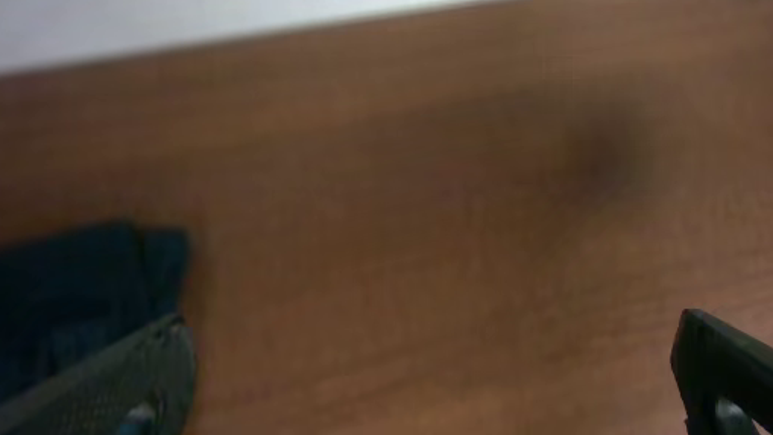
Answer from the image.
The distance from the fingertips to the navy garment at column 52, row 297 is 39 cm.
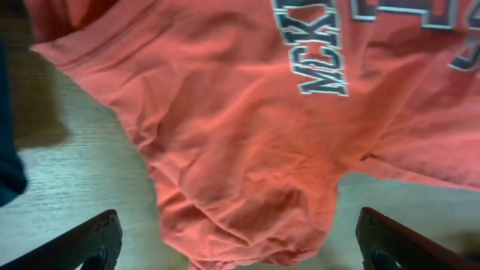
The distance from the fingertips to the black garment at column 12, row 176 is 18 cm.
